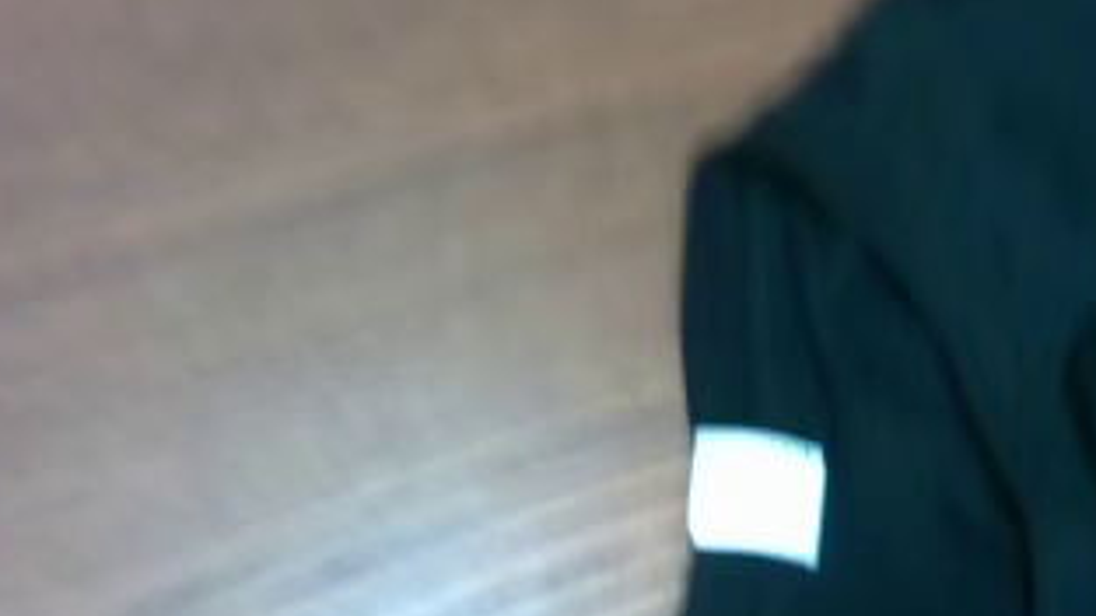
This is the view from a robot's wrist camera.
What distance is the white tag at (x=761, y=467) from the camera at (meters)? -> 0.279 meters from the camera.
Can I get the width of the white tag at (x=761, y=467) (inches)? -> Close to 1.2 inches.
